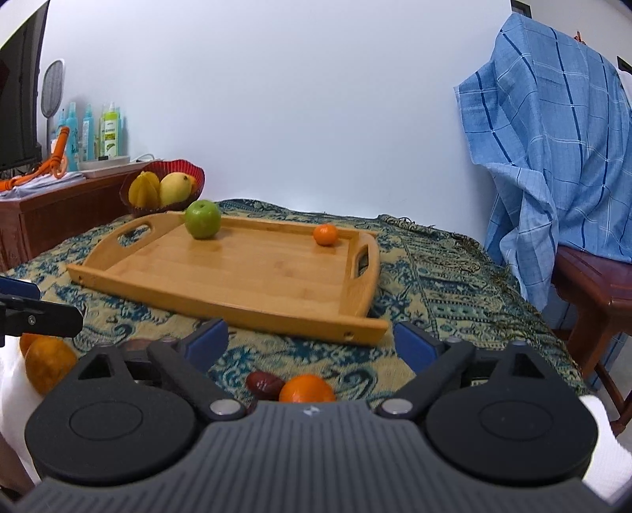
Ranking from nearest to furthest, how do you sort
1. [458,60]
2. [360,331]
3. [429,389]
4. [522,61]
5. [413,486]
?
[413,486], [429,389], [360,331], [522,61], [458,60]

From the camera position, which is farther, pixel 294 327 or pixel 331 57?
pixel 331 57

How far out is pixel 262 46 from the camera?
679 mm

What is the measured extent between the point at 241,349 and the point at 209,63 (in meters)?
0.849

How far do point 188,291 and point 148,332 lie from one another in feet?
0.191

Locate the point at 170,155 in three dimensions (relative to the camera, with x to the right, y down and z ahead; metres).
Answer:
(-0.463, -0.314, 0.840)

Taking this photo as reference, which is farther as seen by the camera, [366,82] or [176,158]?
[176,158]

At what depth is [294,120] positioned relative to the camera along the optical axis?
0.741 m

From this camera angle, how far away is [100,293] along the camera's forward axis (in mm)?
288

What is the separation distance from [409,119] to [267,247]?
53.2 centimetres

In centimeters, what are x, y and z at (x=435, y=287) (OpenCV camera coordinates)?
(15.8, 4.7, 35.7)

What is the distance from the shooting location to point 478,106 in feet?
1.957

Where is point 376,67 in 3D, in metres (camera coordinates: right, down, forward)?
(0.165, -0.484, 0.652)

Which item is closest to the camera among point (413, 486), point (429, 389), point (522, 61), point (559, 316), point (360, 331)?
point (413, 486)

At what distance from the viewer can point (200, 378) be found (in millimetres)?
67

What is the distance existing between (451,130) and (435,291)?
535 mm

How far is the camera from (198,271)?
34.1 cm

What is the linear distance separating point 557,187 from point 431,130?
35.9cm

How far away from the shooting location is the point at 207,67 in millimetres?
724

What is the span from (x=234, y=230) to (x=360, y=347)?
31.4 cm

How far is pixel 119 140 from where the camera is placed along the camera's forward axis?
759 millimetres

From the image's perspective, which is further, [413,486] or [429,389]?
[429,389]

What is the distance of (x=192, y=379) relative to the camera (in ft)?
0.217
